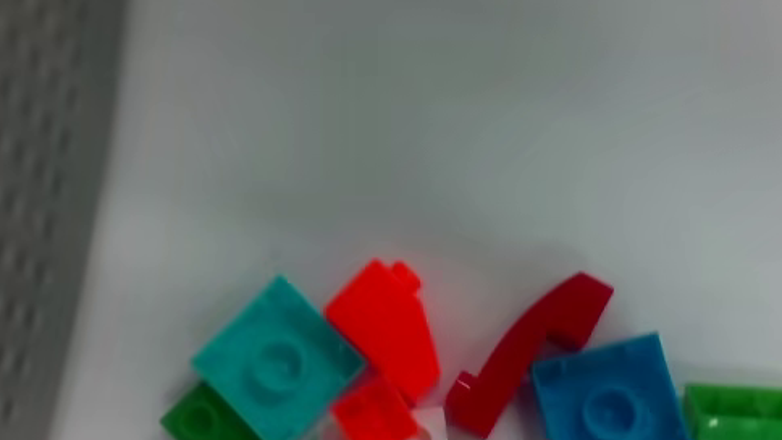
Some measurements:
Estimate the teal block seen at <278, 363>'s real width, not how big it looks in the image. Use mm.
About 30mm, judging by the image.
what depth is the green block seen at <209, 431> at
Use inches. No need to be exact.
Estimated at 9in.
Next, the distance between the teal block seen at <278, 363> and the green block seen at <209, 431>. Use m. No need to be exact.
It comes to 0.02m.
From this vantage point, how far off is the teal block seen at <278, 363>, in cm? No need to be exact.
Approximately 24cm.
